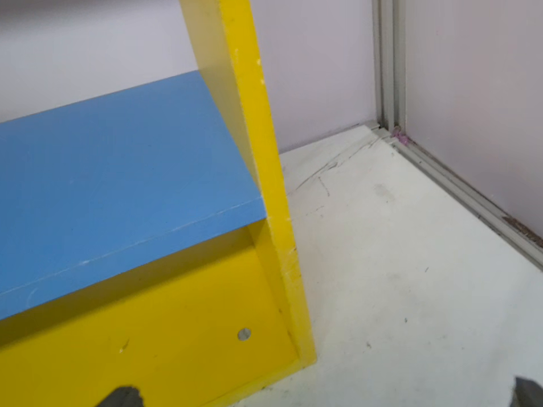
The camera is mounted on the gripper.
Checking the surface at (352, 357) against the surface at (360, 28), the farther from the camera turns out to be the surface at (360, 28).
The camera is separated from the surface at (237, 355) by twenty-nine centimetres.
From the viewpoint of this photo, the surface at (369, 99) is fifty-five centimetres away.
The distance between the lens and the surface at (386, 289) is thirty-one centimetres.
